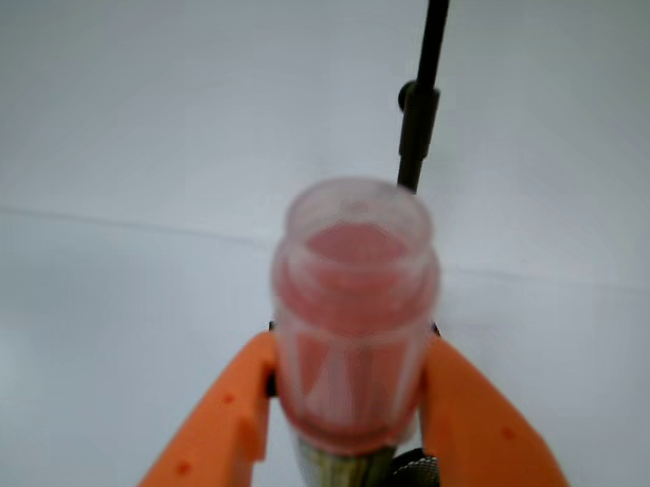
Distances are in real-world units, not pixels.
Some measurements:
I'm wondering how far the point at (509, 170) is from the point at (199, 271). No need to be exact. 337 millimetres
Roughly how far is the point at (301, 10) from the point at (227, 64) in the actual scene? No need to be exact. 83 millimetres
Find out if the point at (227, 64) is farther than 200 millimetres from the camera yes
Is the point at (148, 215) or is the point at (97, 34) the farther one from the camera? the point at (148, 215)
If I drew a straight line from the point at (97, 34) to the point at (148, 215), how long would it be? No need to be exact. 193 millimetres
